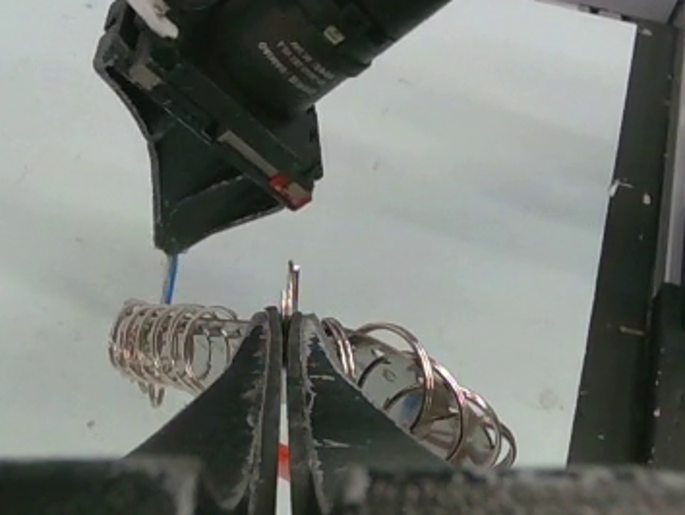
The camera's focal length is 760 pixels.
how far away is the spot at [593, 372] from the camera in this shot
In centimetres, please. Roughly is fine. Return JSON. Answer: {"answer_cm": 46}
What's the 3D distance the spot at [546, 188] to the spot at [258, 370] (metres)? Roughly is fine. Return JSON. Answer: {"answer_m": 0.47}
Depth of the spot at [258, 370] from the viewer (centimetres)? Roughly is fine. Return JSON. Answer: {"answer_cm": 11}
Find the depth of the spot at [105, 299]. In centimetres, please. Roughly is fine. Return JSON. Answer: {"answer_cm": 46}
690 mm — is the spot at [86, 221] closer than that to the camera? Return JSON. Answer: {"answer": true}
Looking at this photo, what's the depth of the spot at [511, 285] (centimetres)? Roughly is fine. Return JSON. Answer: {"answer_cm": 49}
